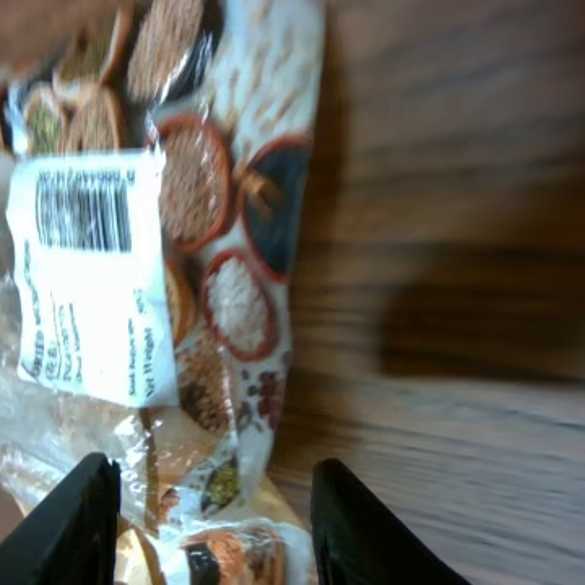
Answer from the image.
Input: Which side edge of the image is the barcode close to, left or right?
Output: Left.
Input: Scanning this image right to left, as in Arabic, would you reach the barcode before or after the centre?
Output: After.
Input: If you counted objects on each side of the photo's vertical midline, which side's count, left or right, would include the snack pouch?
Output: Left.
